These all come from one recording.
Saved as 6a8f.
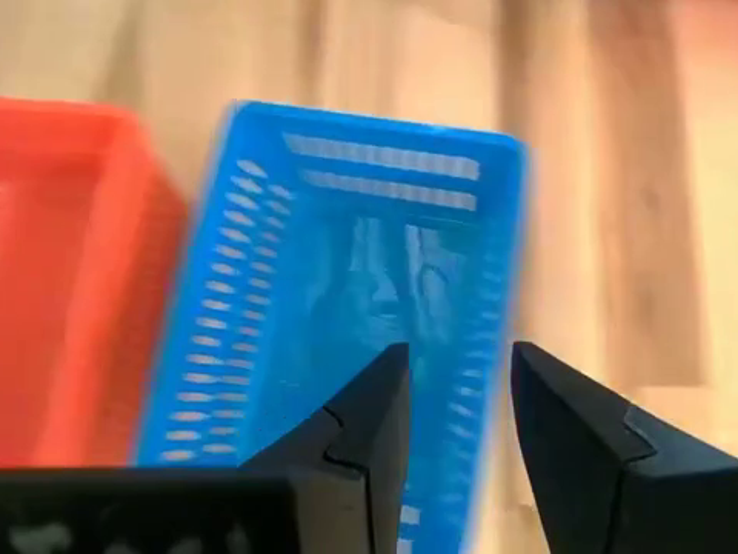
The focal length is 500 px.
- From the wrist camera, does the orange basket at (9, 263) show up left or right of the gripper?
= left
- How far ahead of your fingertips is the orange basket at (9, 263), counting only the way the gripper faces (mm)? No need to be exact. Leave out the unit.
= 128
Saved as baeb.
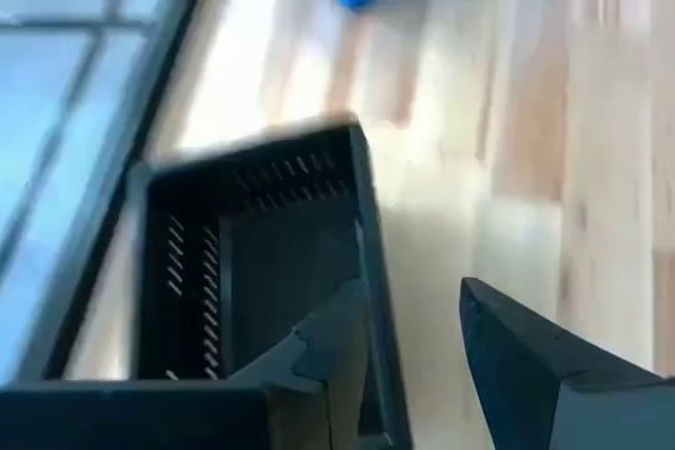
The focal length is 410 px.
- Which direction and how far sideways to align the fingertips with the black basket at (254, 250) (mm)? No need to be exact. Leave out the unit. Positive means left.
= 84
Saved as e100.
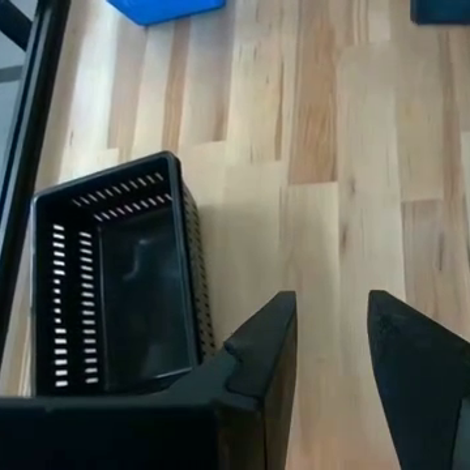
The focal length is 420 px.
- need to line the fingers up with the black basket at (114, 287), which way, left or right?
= left
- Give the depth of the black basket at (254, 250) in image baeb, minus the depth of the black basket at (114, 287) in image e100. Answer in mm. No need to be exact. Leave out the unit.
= -84
